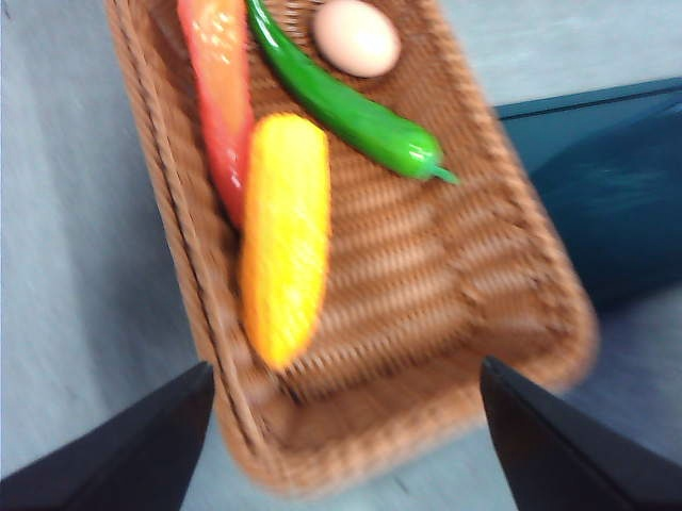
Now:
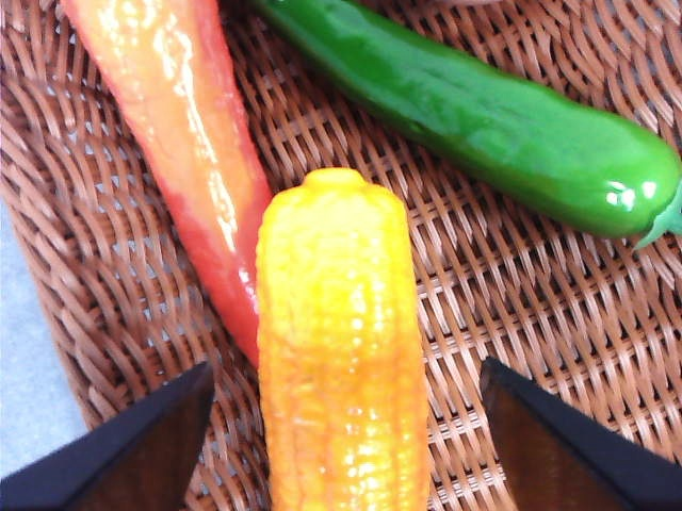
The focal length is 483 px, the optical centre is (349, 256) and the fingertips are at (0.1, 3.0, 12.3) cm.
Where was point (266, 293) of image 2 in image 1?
[260, 158]
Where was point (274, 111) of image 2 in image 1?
[258, 99]
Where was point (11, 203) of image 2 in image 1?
[129, 76]
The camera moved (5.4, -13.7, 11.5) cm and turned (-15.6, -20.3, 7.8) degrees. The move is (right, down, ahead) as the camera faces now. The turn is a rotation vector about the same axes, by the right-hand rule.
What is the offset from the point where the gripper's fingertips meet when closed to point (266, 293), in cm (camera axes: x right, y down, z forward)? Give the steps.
In image 1: (260, 158)
Lens distortion: small
Corrected for the turn = (260, 158) rotated by (15.6, 20.3, -7.8) degrees = (410, 12)
Parallax in y = 12 - 293 = -281 px
Pixels from centre = 12 - 256 = -244 px
Depth = (focal length * move down - pixels from centre * move ahead) / parallax = (483 * (-13.7) - (-244) * 11.5) / (-281) = (-6617.1 - (-2806)) / (-281) = -3811.1 / (-281) = 13.6 cm
Right of the camera = (x - centre x) * depth / focal length = (266 - 349) * 13.6 / 483 = -2.3 cm
Down from the camera = (y - centre y) * depth / focal length = (293 - 256) * 13.6 / 483 = 1.0 cm
Offset = (right, down, depth) - fingertips = (-2.3, 1.0, 13.6) - (0.1, 3.0, 12.3) = (-2.4, -2.0, 1.3) cm
If I closed now, would that point be between the fingertips? no
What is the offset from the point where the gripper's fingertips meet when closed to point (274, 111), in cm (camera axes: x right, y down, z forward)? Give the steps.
In image 1: (258, 99)
Lens distortion: small
Corrected for the turn = (258, 99) rotated by (15.6, 20.3, -7.8) degrees = (398, -58)
Parallax in y = -58 - 111 = -169 px
Pixels from centre = -58 - 256 = -314 px
Depth = (focal length * move down - pixels from centre * move ahead) / parallax = (483 * (-13.7) - (-314) * 11.5) / (-169) = (-6617.1 - (-3611)) / (-169) = -3006.1 / (-169) = 17.8 cm
Right of the camera = (x - centre x) * depth / focal length = (274 - 349) * 17.8 / 483 = -2.8 cm
Down from the camera = (y - centre y) * depth / focal length = (111 - 256) * 17.8 / 483 = -5.3 cm
Offset = (right, down, depth) - fingertips = (-2.8, -5.3, 17.8) - (0.1, 3.0, 12.3) = (-2.9, -8.3, 5.5) cm
If I closed now, would that point be between the fingertips? no
